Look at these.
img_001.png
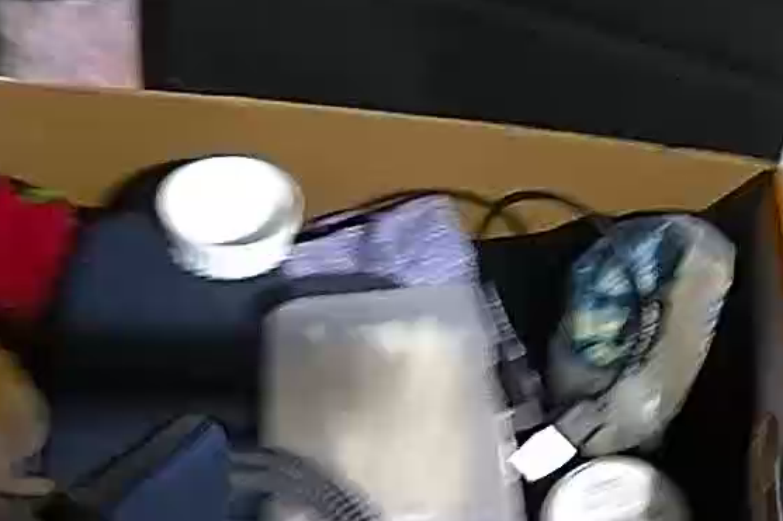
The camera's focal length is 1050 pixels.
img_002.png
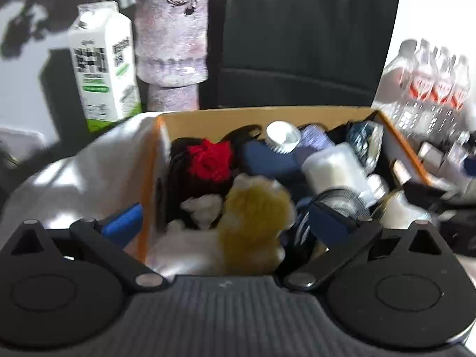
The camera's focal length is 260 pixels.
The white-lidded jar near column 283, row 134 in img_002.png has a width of 42 millimeters.
